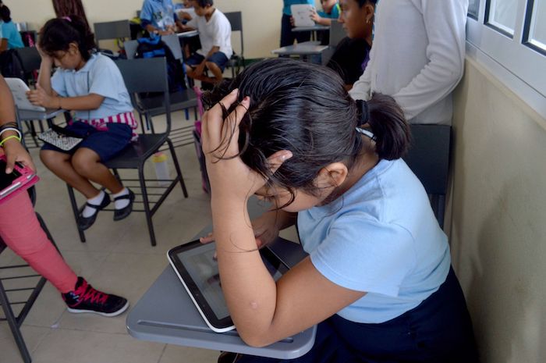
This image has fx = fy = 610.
Which object has the greater depth, the seated girl at (91, 115) or the point at (393, 305)?
Answer: the seated girl at (91, 115)
How far away does the black school shoe at (93, 300) sit from the point where this was shot? No need to be exact.
Answer: roughly 2.2 m
whats closer to the camera the plastic water bottle or the student backpack at (171, 62)
Answer: the plastic water bottle
Depth of the point at (382, 194) from the viewer? No need to be exact.
Answer: roughly 1.4 m
Tell me the distance between the camera and the point at (201, 285). No need to be exact.
Answer: roughly 1.5 m
What depth does the camera see the point at (452, 67) at? No need to be exact.
Answer: roughly 1.9 m
